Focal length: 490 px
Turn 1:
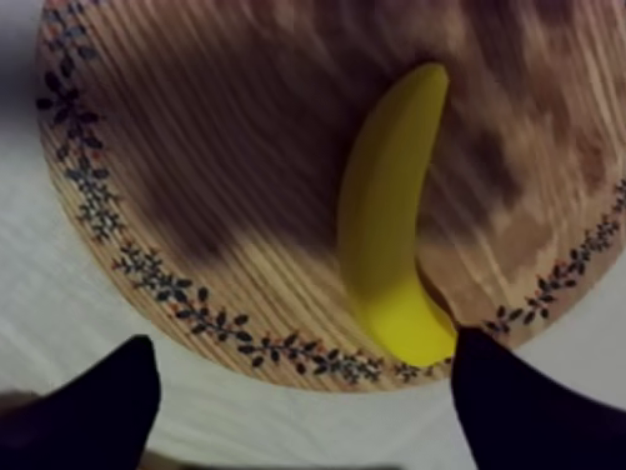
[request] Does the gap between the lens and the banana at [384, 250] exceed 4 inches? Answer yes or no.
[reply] yes
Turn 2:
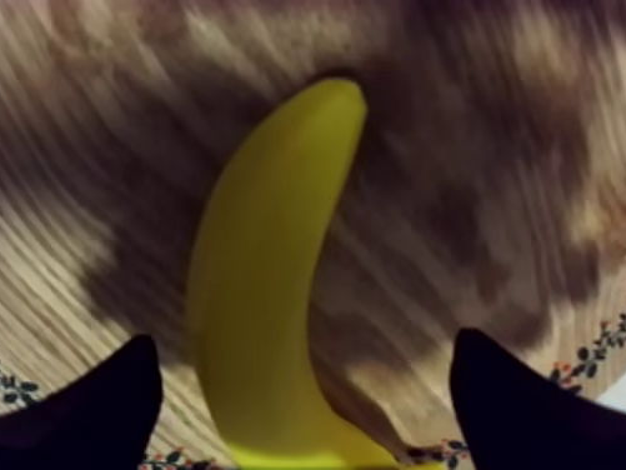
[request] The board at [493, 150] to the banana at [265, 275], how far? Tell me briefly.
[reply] Close to 2.7 inches.
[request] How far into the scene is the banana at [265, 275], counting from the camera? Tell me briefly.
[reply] Roughly 4.0 inches.
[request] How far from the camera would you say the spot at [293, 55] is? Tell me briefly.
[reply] Roughly 4.3 inches.
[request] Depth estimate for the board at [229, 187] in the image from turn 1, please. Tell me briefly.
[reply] Estimated at 7.9 inches.
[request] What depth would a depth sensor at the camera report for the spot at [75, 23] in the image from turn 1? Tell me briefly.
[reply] Depth: 6.2 inches.
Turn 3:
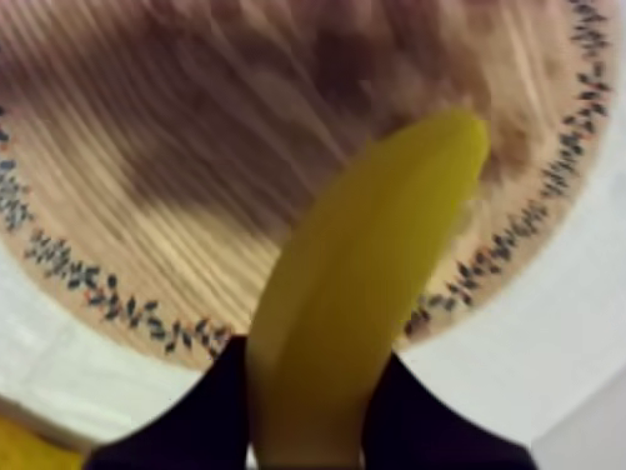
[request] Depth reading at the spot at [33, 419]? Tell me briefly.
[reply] 10.4 inches.
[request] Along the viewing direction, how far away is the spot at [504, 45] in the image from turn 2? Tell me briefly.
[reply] The camera is 4.3 inches from the spot at [504, 45] in the image from turn 2.
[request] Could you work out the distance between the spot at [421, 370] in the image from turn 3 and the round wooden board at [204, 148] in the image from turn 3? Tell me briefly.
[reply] It comes to 7.5 inches.
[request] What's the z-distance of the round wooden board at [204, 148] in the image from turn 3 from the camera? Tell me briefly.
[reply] Roughly 7.6 inches.
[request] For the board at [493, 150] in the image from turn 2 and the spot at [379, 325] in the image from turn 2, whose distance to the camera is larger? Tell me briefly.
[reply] The spot at [379, 325] in the image from turn 2 is the more distant one.
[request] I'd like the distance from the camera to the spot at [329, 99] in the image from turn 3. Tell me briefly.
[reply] Around 7.6 inches.
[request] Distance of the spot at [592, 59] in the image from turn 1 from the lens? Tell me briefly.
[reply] The camera is 7.4 inches from the spot at [592, 59] in the image from turn 1.
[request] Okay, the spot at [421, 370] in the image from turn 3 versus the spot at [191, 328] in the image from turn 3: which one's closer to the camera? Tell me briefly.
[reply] The spot at [191, 328] in the image from turn 3 is closer to the camera.
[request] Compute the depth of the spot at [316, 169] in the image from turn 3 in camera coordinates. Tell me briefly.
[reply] Approximately 8.2 inches.
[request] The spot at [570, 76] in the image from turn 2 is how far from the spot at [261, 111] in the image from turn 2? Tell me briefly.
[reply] Roughly 3.2 inches.
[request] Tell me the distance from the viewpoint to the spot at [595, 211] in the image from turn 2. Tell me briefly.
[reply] It's about 5.1 inches away.
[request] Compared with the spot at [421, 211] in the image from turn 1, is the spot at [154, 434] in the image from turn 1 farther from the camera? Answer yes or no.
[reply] yes
